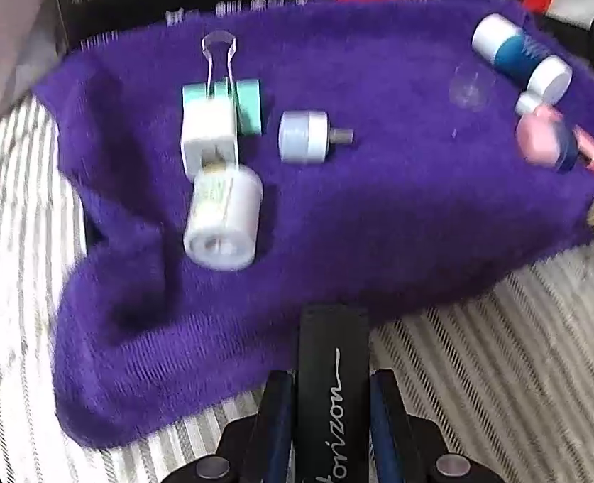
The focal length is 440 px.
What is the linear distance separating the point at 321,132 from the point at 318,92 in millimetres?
63

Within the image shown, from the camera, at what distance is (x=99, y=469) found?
13.3 cm

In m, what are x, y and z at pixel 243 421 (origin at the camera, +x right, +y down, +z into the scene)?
(-0.013, 0.042, 0.097)

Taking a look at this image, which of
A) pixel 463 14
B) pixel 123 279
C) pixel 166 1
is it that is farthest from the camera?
pixel 463 14

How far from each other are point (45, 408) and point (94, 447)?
0.113ft

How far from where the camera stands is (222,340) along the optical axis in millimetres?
128

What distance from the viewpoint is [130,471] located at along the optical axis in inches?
5.26

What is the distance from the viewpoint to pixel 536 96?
0.256 m

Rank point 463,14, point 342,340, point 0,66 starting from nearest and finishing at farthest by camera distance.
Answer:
1. point 342,340
2. point 0,66
3. point 463,14

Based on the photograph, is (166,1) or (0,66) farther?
(166,1)

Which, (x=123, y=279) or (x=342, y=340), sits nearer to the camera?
(x=342, y=340)

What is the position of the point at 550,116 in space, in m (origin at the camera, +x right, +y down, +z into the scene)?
(0.163, -0.084, 0.241)

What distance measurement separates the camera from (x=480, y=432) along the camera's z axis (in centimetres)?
14.6

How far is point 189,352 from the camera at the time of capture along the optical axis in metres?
0.126

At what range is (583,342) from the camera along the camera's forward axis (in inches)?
6.61

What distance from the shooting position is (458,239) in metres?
0.193

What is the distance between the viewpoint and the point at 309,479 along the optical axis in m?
0.100

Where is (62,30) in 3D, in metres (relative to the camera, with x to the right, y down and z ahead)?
(-0.172, -0.154, 0.255)

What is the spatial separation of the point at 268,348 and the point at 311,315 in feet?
0.084

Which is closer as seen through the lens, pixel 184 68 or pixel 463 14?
pixel 184 68

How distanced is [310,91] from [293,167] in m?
0.066

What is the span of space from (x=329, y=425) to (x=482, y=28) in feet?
0.977

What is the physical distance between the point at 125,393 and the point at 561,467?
168 millimetres
